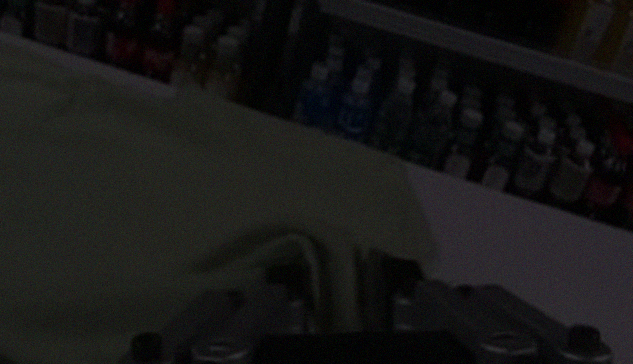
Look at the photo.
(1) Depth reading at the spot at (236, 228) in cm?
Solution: Depth: 39.5 cm.
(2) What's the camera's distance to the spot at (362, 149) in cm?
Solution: Roughly 51.1 cm.
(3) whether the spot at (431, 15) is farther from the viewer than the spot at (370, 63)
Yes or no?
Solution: No.
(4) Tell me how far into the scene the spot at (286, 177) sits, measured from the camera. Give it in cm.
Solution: About 45.5 cm from the camera.
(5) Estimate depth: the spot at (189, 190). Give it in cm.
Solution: About 41.6 cm.
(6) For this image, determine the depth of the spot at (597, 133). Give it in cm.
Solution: About 128.6 cm from the camera.
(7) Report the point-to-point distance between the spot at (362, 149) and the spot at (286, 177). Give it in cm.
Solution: Looks like 8.2 cm.
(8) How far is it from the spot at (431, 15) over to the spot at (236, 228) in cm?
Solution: It comes to 86.8 cm.
